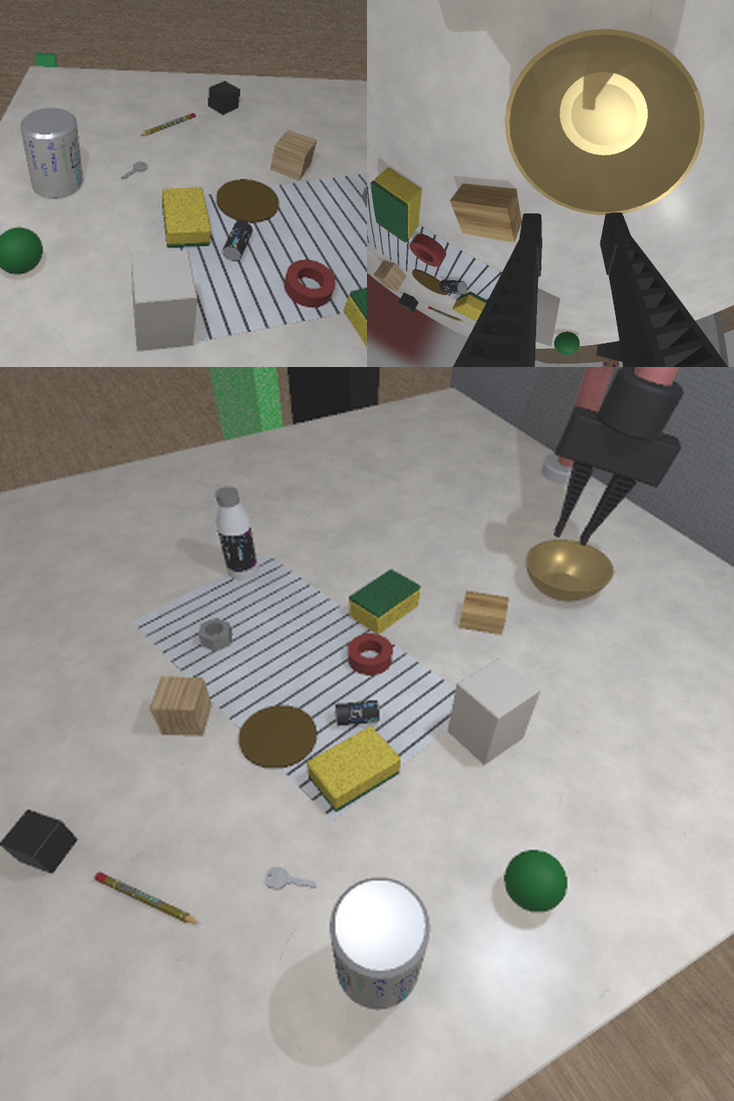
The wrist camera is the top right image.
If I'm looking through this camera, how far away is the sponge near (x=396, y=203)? About 22.0 cm from the camera.
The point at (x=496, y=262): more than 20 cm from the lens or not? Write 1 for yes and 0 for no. 1
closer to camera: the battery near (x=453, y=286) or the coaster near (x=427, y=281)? The closer one is the battery.
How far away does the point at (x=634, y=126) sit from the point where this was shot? That's 16.0 cm.
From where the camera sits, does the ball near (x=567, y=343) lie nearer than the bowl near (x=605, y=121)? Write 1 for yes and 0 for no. 0
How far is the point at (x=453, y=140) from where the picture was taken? About 20.0 cm.
